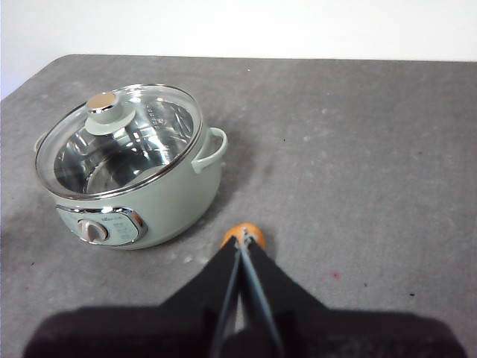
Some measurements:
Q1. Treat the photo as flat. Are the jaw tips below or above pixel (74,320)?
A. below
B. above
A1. B

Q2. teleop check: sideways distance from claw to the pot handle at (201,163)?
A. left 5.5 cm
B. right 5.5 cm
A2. A

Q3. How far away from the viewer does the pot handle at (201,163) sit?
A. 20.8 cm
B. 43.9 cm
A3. B

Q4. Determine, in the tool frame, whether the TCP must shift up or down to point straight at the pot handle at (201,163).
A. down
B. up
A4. A

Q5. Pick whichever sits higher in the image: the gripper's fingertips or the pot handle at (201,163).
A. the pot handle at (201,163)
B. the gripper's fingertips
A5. A

